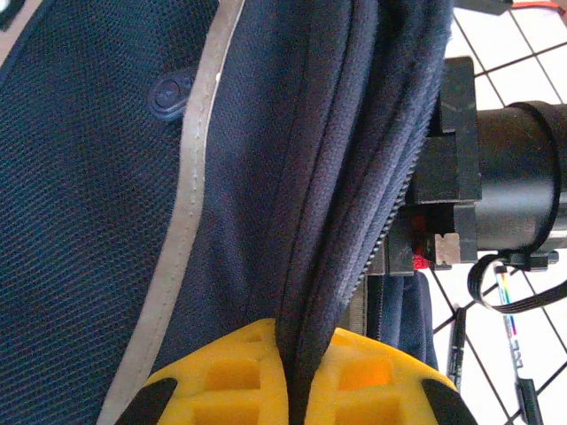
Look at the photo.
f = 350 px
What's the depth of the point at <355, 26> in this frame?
6.6 centimetres
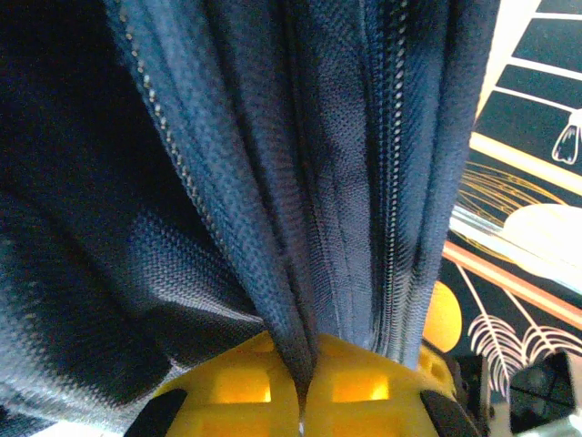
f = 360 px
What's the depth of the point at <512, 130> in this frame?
62.5 centimetres
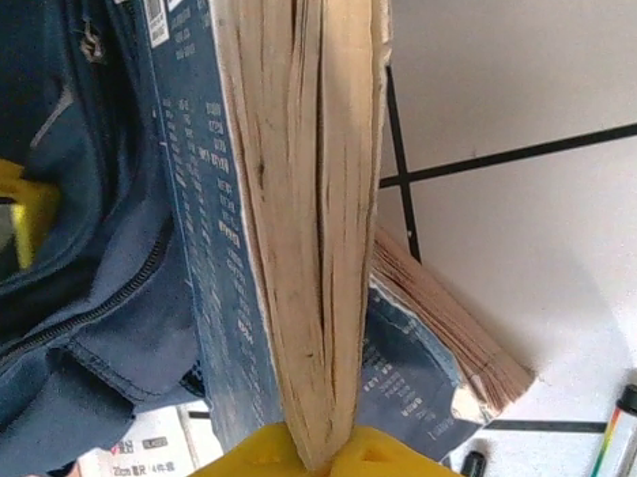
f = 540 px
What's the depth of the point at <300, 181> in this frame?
6.6 centimetres
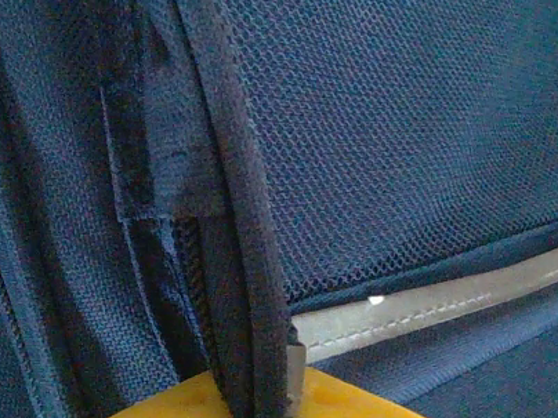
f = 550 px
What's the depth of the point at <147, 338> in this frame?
9.8 centimetres
